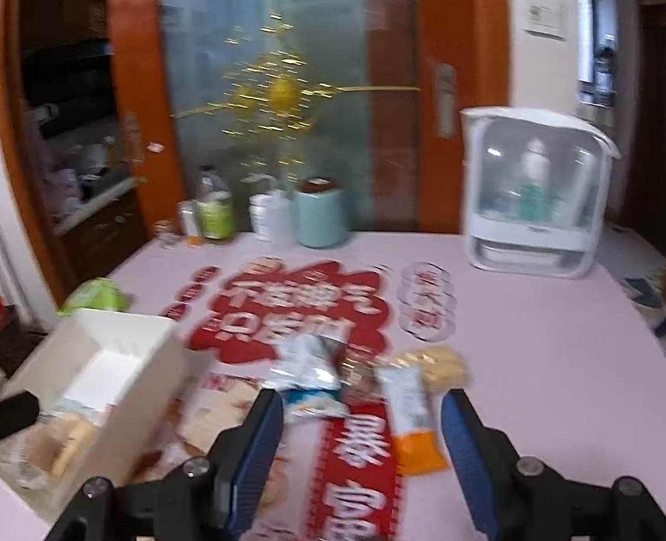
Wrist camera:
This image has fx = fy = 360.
Prompt: Depth estimate for the surface at [342, 143], please. Measure in millimetres. A rough figure will do. Just the number.
Response: 783

Prompt: I'd like to know the distance between the surface at [430, 432] and the surface at [208, 125]. Measure in millimetres. A rough figure will do. Just the number.
Response: 820

Prompt: I want to know how far the surface at [208, 125] is from the camera. Measure in millimetres. A rough figure will do. Just the number.
Response: 809

